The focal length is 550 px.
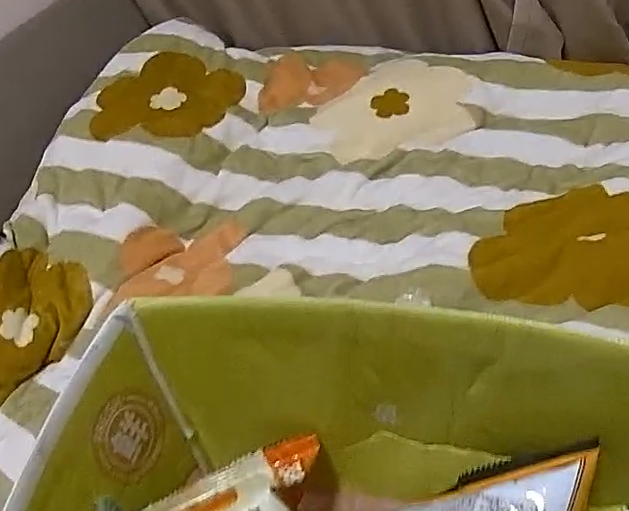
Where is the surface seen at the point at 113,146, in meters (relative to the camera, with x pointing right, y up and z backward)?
(-0.351, 0.200, -0.895)

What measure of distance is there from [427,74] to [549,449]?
31.21 inches

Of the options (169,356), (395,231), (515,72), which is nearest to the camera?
(169,356)

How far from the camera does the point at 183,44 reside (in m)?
1.07

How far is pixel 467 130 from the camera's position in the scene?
2.562 feet

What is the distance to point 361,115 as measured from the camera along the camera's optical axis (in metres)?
0.85

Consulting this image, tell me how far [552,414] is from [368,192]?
1.895 feet

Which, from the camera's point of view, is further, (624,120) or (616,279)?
(624,120)

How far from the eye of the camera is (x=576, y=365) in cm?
16.6

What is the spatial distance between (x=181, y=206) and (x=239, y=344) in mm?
634

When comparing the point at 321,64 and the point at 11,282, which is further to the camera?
the point at 321,64

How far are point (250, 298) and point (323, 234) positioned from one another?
0.48 m

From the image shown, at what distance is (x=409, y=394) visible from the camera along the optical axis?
0.21 m

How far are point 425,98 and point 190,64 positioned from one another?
483 mm

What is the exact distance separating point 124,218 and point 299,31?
0.68m

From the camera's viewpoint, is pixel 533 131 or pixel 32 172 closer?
pixel 533 131

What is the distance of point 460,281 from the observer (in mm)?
559

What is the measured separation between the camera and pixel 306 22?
122.2cm

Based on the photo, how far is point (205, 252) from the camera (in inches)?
29.79

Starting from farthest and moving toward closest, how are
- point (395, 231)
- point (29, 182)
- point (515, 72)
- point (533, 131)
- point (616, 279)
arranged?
point (29, 182) > point (515, 72) > point (533, 131) > point (395, 231) > point (616, 279)

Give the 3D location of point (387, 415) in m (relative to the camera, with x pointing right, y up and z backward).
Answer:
(0.029, -0.066, -0.218)

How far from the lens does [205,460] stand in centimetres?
28.0

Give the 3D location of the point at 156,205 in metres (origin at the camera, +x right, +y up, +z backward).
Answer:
(-0.243, 0.085, -0.823)
